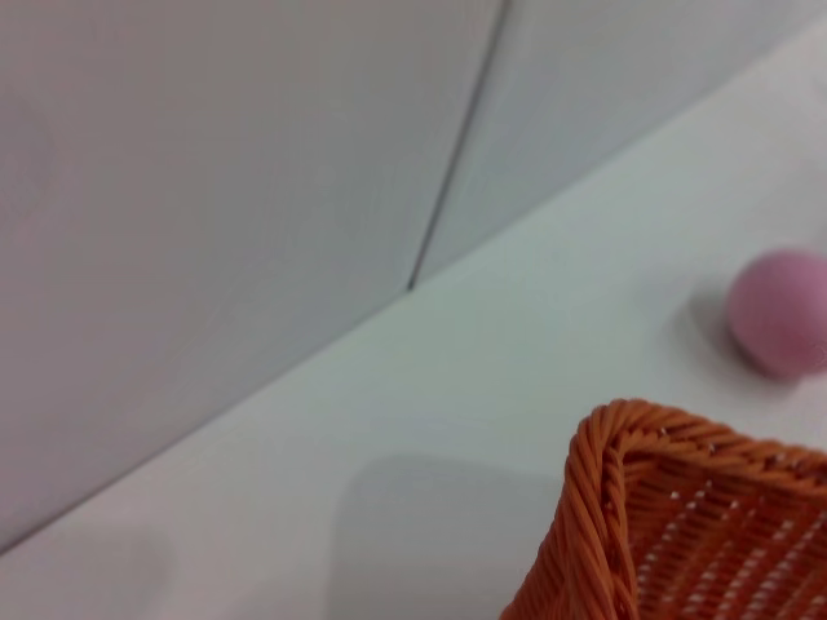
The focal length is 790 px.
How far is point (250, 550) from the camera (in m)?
0.308
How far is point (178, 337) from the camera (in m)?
0.271
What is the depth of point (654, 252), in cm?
47.1
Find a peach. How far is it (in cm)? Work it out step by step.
Position in the image: (781, 313)
Endpoints: (775, 251), (775, 380)
Size in the image = 380 − 251 = 129 px
True size ≈ 7.0 cm
Distance = focal length × true size ÷ size in the image = 790 × 7.0 ÷ 129 = 42.9 cm
